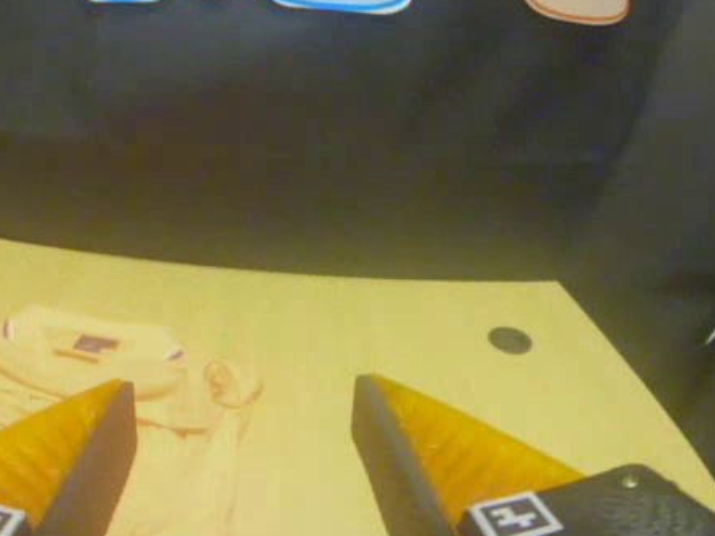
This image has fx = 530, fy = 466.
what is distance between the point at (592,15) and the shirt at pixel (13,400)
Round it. Approx. 73 centimeters.
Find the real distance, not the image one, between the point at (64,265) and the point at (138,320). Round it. Approx. 15 centimeters.
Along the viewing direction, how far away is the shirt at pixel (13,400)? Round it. Approx. 36 centimeters.
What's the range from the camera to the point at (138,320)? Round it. Approx. 51 centimeters.
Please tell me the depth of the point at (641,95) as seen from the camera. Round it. Approx. 56 centimeters.
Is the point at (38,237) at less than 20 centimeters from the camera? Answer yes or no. No.
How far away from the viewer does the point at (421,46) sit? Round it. Approx. 49 centimeters.
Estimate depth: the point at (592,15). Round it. Approx. 49 centimeters.
